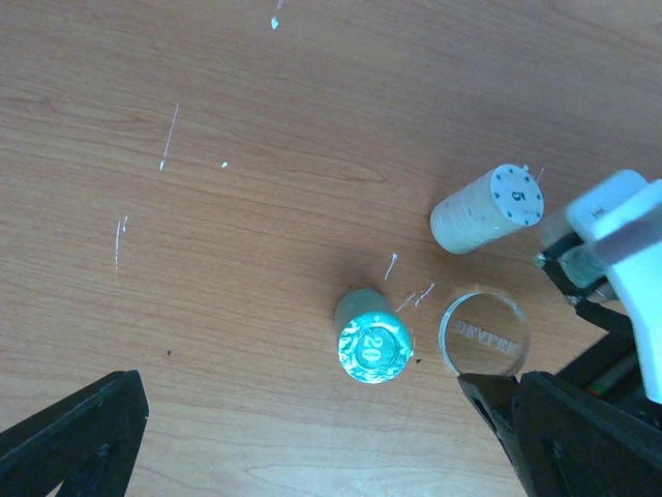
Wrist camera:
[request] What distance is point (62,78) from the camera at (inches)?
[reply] Looks like 10.1 inches.
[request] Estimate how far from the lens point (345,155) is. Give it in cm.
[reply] It's roughly 27.4 centimetres from the lens.
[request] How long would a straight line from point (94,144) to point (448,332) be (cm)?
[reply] About 26.0 centimetres, straight-line.
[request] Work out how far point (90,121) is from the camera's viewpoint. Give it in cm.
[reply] Looks like 25.7 centimetres.
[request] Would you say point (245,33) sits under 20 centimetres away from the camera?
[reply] nope
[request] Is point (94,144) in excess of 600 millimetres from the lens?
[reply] nope
